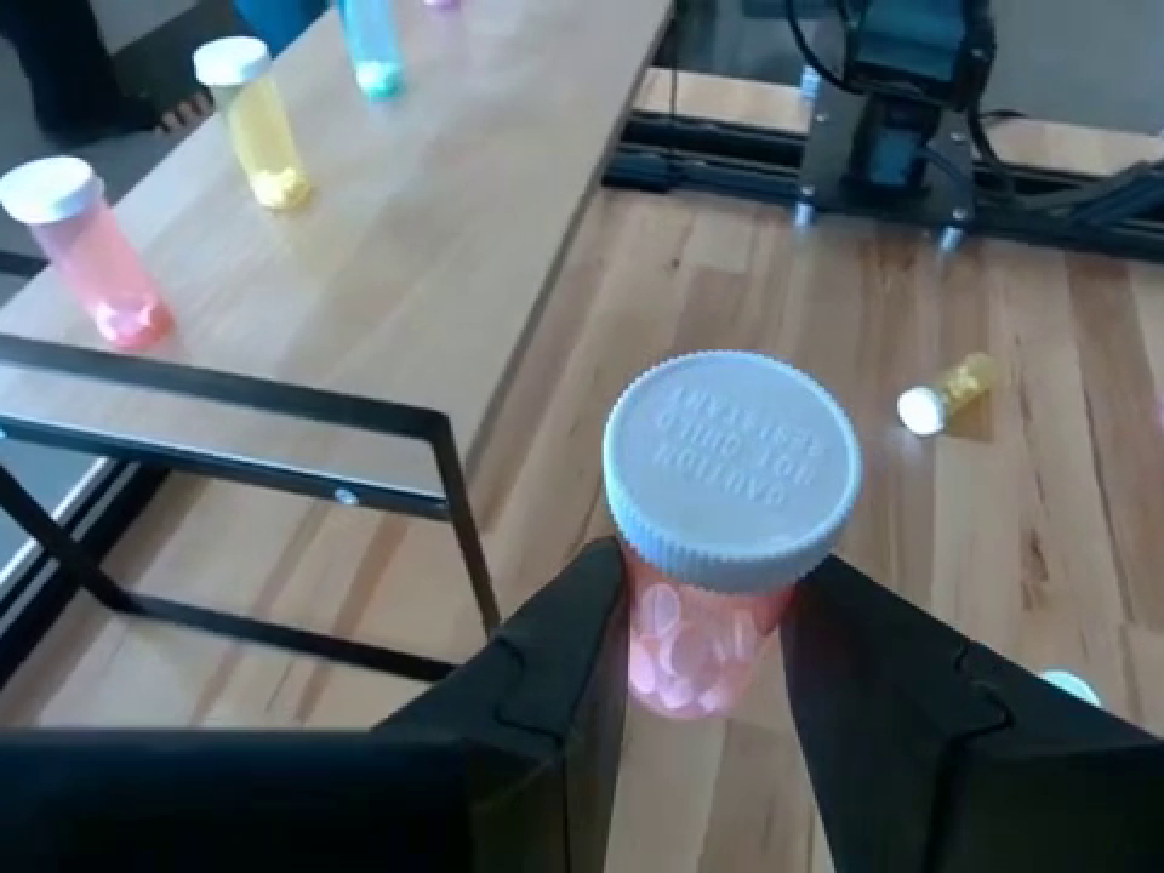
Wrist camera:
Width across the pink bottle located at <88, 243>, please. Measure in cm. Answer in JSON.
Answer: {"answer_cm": 2.5}
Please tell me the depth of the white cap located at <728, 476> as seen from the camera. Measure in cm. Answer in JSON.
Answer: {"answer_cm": 7.9}
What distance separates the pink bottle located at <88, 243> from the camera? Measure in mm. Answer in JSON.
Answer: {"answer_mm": 254}
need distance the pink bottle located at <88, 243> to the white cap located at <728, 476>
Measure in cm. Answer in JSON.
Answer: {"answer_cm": 26.7}
